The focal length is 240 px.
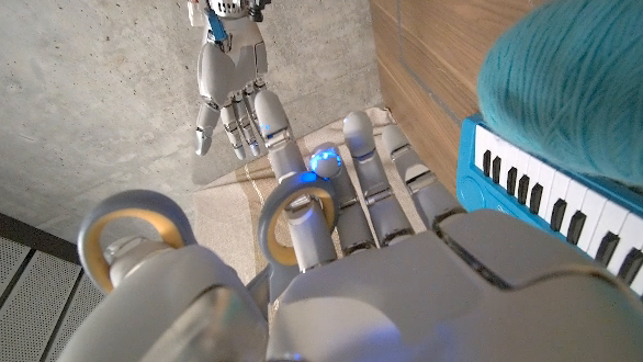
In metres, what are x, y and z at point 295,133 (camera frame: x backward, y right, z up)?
(-1.008, -0.105, 0.178)

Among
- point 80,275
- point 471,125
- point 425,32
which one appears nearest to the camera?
point 471,125

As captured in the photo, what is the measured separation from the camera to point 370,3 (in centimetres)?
73.5

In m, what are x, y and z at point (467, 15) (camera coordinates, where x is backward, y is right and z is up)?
(-0.349, 0.208, 0.215)

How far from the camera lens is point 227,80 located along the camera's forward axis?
30.8 centimetres

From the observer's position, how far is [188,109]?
0.86 metres

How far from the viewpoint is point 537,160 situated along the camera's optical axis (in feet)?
0.88

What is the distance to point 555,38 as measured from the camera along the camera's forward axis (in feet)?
0.50

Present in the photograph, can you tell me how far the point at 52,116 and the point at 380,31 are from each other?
105.0 centimetres

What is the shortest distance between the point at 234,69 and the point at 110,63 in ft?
2.22

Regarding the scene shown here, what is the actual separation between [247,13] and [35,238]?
4.636 feet

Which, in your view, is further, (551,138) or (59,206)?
(59,206)

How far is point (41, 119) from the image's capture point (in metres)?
0.79

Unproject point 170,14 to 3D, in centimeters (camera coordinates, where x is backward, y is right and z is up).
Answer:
(-68.1, -40.7, 41.2)

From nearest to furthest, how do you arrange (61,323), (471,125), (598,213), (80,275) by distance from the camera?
(598,213) → (471,125) → (61,323) → (80,275)

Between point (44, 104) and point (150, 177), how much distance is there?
1.148 feet

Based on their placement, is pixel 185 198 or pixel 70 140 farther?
pixel 185 198

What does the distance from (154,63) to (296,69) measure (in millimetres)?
427

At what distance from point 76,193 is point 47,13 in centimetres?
64.1

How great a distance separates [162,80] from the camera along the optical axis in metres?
0.79

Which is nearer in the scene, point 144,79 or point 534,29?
point 534,29

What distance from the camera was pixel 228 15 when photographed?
29.3cm

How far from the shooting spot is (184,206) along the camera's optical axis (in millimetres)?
1164
